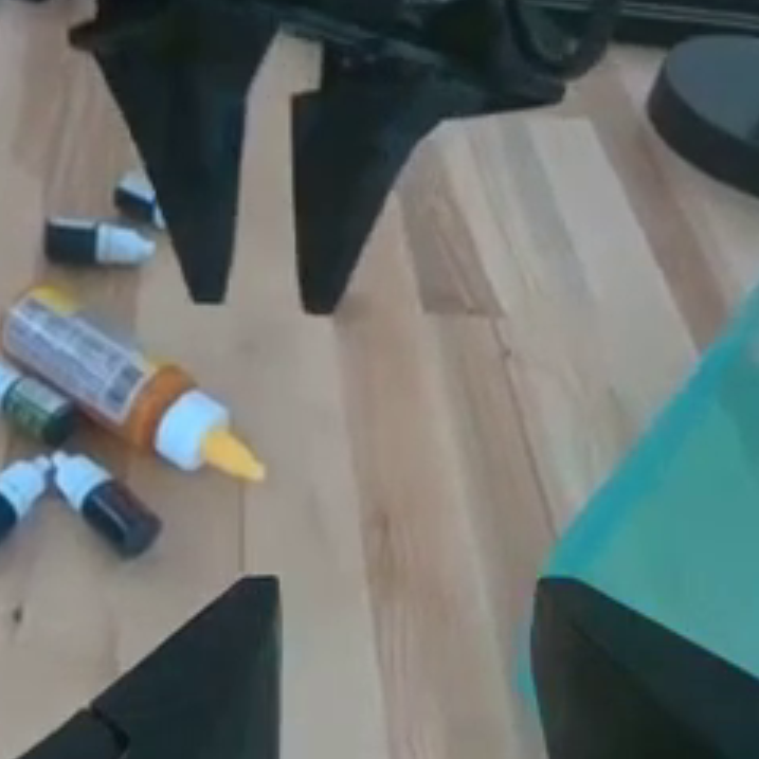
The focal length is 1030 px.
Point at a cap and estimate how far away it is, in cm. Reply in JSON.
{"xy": [192, 443], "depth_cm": 37.6}
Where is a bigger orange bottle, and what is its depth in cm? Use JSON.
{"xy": [141, 398], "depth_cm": 37.7}
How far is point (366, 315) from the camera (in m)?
0.473
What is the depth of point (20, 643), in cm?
33.8
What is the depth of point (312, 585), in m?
0.370
